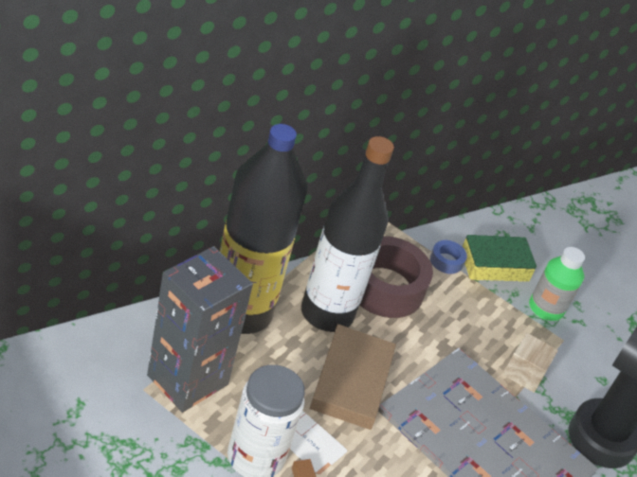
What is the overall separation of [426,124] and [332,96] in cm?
26.8

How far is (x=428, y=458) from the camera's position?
54.23 inches

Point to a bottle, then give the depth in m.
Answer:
(264, 222), 1.314 m

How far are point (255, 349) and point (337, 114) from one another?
0.63 meters

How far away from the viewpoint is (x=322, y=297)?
1.45 meters

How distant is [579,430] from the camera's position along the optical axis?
55.89 inches

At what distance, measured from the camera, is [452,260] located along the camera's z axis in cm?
161.0

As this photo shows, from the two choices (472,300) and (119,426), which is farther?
(472,300)

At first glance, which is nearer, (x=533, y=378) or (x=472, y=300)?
(x=533, y=378)

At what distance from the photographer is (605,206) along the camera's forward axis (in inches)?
70.93

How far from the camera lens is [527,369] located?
1.47m

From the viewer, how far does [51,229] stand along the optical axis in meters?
1.78

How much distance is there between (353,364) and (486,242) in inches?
12.85

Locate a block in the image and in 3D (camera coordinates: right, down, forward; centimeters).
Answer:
(530,362), at (27.8, 16.3, 146.3)

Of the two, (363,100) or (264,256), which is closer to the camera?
(264,256)

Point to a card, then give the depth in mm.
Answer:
(316, 444), 1358 mm

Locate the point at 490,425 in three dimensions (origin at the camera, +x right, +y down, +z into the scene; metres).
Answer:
(0.220, 0.239, 1.423)

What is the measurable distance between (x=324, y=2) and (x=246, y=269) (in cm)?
55.3

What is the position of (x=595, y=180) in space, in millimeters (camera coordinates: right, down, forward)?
(459, -97, 1846)

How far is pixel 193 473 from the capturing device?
1.29 metres
